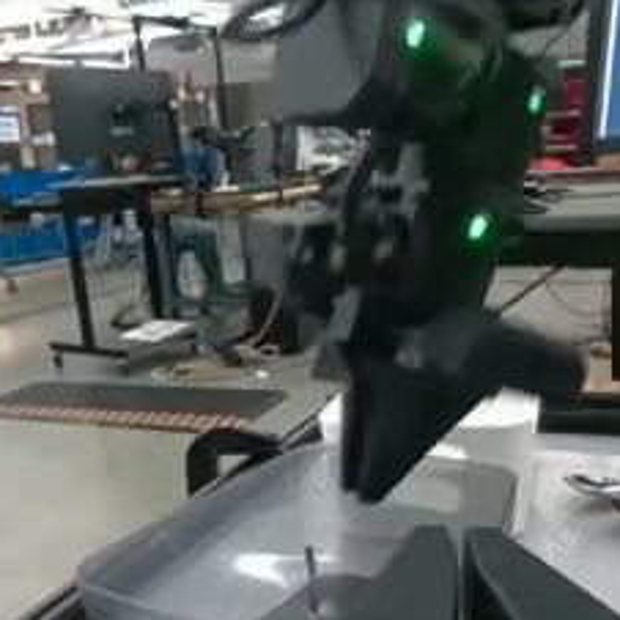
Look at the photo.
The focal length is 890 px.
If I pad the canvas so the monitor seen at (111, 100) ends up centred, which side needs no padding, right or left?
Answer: right
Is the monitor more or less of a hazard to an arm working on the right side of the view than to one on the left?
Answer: less
